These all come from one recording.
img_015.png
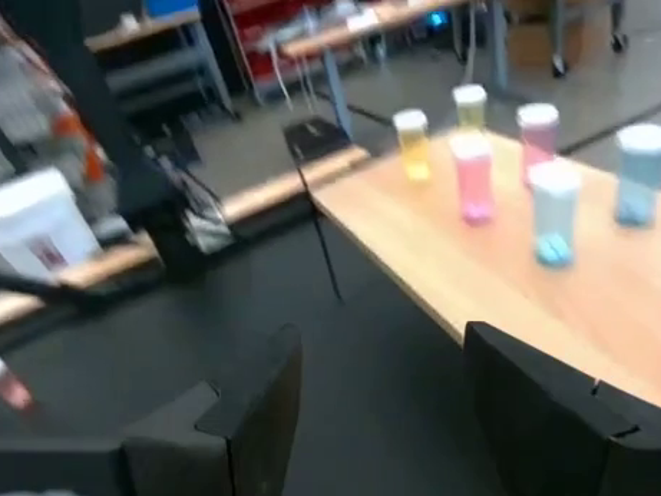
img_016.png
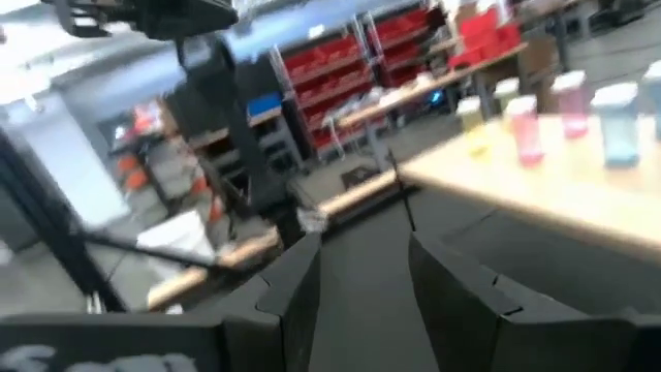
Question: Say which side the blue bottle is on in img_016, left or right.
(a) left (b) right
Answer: (b) right

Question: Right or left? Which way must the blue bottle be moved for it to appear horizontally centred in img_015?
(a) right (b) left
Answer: (b) left

